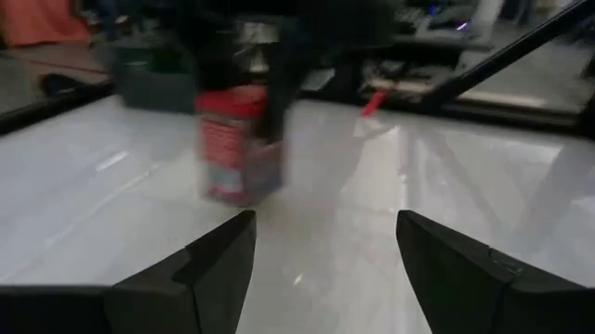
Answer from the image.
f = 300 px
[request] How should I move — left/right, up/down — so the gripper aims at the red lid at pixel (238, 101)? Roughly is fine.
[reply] 0.05 metres to the left and 0.03 metres up, then it's aligned.
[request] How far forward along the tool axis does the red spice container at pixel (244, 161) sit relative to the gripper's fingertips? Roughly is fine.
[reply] 0.11 metres along the approach axis.
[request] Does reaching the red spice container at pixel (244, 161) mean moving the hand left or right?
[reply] Left, that's it.
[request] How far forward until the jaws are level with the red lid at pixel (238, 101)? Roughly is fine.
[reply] Roughly 0.10 metres ahead of the tips.
